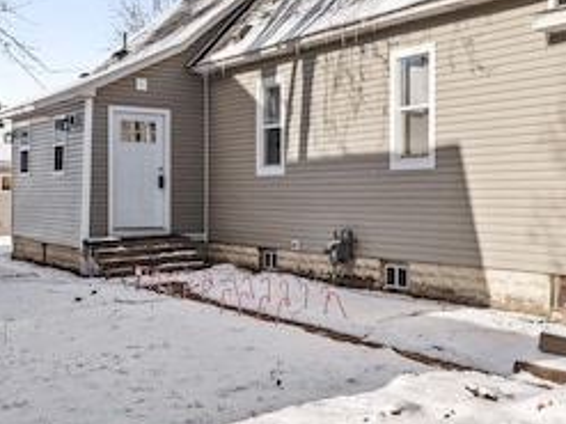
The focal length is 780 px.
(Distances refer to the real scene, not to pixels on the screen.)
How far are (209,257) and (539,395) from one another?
1149cm

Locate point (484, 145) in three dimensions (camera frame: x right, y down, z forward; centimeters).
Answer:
(266, -87, 1001)

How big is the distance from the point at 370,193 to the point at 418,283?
1.69m

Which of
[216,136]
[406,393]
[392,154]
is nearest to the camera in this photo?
[406,393]

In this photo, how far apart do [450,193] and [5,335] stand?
220 inches

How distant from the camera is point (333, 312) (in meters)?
10.2

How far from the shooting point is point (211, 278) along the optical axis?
1433cm

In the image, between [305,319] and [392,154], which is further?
[392,154]

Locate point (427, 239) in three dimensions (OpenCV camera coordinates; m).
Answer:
(2.06, 0.39, 11.03)

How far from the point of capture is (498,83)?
31.9ft

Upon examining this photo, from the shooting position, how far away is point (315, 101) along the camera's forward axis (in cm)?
1339

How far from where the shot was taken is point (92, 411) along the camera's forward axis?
6252 millimetres

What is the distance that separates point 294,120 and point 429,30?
3732 mm

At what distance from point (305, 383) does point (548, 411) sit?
2.23 meters

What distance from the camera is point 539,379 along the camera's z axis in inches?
260

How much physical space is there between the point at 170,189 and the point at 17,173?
239 inches

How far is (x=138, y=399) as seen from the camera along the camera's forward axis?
21.4 feet

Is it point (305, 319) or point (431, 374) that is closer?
point (431, 374)

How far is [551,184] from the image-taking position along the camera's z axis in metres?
8.97

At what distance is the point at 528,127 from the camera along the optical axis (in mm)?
9278

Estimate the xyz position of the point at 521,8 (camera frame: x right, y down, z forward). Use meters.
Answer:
(2.99, -2.57, 9.32)

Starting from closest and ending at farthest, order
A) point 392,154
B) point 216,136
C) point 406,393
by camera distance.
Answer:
1. point 406,393
2. point 392,154
3. point 216,136
